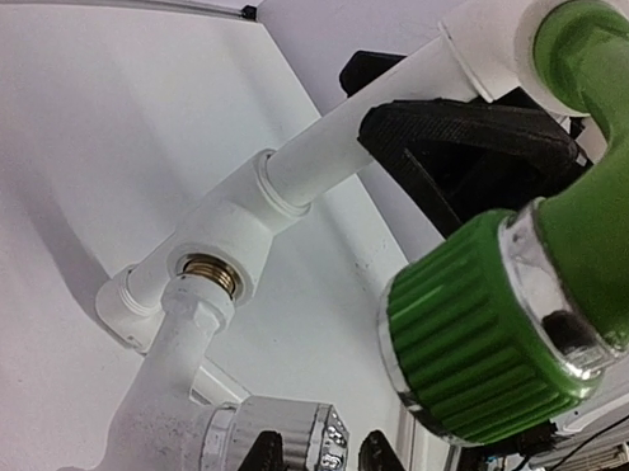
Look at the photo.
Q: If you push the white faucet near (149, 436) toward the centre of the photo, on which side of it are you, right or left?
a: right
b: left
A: b: left
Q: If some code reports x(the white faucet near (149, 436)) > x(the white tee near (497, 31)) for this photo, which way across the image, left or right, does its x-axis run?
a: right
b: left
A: b: left
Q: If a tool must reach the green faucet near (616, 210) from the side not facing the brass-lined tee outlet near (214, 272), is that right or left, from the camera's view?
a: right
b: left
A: a: right
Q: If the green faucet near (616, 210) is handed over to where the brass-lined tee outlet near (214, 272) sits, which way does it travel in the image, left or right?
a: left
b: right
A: a: left
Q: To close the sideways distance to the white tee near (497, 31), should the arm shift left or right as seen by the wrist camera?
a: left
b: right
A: b: right
